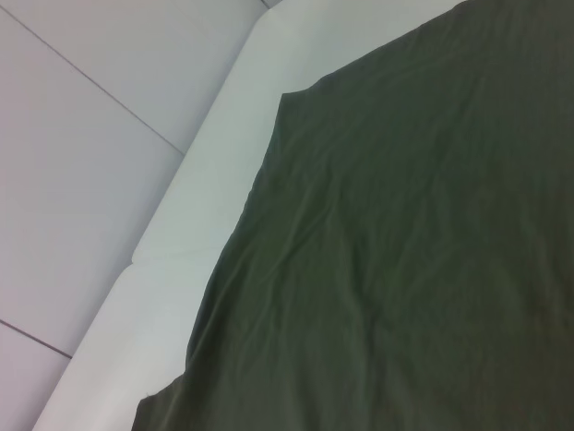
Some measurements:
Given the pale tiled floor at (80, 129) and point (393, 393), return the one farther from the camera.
The pale tiled floor at (80, 129).
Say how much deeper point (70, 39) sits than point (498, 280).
Approx. 0.518m.
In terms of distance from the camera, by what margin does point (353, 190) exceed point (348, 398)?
Approx. 0.146m.
